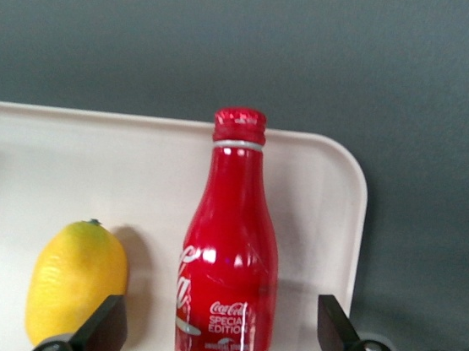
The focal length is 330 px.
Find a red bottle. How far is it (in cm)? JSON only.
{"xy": [231, 265], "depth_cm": 14.7}
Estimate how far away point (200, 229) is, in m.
0.157
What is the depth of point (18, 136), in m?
0.250
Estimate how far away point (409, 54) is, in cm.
19.4
